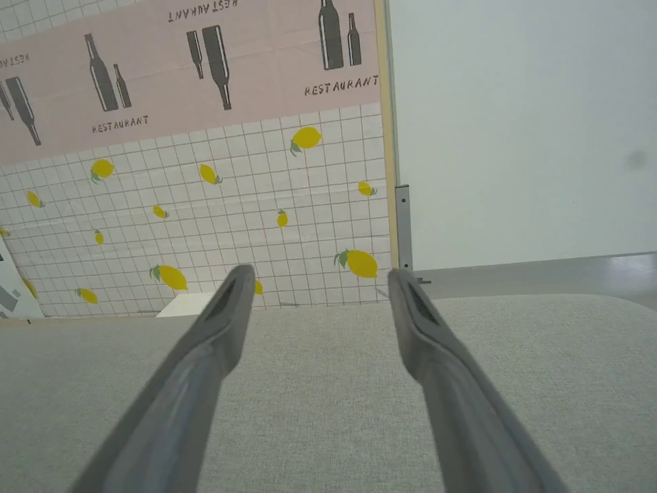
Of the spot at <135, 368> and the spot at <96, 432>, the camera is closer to the spot at <96, 432>.
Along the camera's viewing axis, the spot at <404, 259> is 106 cm out.
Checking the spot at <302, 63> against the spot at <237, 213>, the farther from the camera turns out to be the spot at <237, 213>.
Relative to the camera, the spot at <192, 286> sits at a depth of 104 cm.
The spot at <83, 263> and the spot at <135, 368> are 88 cm apart.
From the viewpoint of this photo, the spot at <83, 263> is 105 cm away.
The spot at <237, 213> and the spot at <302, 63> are 42 cm apart.
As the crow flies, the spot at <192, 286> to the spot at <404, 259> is 67 cm.
